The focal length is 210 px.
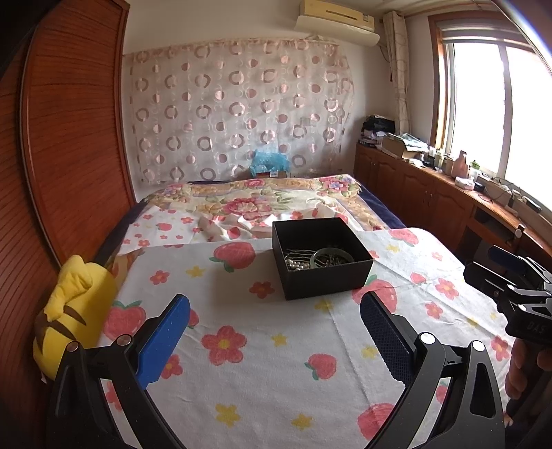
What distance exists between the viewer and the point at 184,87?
1.503 m

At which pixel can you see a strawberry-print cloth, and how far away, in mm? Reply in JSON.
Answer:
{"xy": [262, 363], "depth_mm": 209}

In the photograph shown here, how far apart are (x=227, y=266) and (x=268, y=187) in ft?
3.605

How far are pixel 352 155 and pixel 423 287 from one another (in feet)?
7.196

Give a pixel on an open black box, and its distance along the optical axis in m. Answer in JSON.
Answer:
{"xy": [321, 257], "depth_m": 0.344}

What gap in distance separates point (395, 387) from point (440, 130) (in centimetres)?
215.9

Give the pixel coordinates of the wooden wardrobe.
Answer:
(69, 138)

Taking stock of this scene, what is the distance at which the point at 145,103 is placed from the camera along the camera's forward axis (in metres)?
1.476

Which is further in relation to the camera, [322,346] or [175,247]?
[175,247]

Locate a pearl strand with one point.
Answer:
(297, 264)

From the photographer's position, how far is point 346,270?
27.5cm

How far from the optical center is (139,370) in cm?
5.2

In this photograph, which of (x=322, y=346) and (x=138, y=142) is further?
(x=138, y=142)

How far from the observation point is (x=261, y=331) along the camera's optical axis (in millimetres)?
246

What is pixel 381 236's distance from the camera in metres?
0.433

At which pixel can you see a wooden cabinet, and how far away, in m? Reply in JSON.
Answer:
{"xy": [449, 204], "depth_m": 1.067}

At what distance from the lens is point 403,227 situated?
39.43 inches

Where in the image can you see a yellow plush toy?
[74, 307]

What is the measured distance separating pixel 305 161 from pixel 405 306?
204.3 cm

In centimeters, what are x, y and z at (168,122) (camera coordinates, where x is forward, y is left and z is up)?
(165.3, 103.0, 108.1)

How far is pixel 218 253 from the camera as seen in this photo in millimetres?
379

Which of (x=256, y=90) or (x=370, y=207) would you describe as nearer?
(x=370, y=207)

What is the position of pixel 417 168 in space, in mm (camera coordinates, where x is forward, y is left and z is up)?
(1323, -1099, 516)
